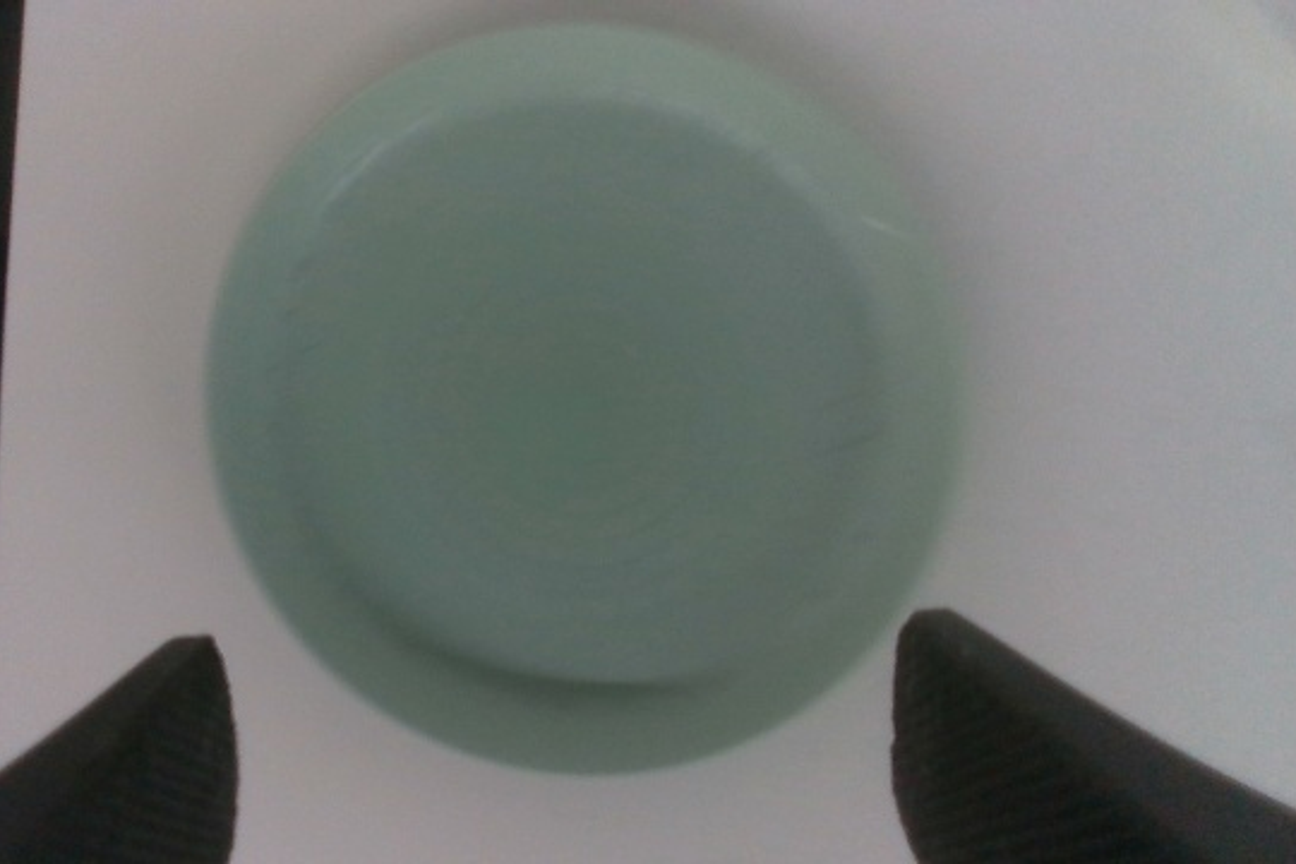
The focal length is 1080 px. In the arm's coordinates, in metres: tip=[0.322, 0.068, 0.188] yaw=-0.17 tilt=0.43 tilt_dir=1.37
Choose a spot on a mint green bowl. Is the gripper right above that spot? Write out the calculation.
Mint green bowl: pixel (579, 382)
Where the gripper would land: (554, 577)
Gap right in the image ≈ 0.010 m
Gap up in the image ≈ 0.050 m
Image right, in the arm's axes = (cos(yaw), sin(yaw)) = (cos(-0.17), sin(-0.17)) = (0.986, -0.169)
Image up, in the arm's axes = (-sin(yaw), cos(yaw)) = (0.169, 0.986)
Move = gap right · image right + gap up · image up = 0.010 · (0.986, -0.169) + 0.050 · (0.169, 0.986) = (0.018, 0.048) m
Goal = tip + move = (0.322, 0.068) + (0.018, 0.048) = (0.340, 0.116) m
Length of the move = √(0.018² + 0.048²) = 0.051 m
Lined up (within 0.02 m)? 0.051 ≥ 0.02, so no
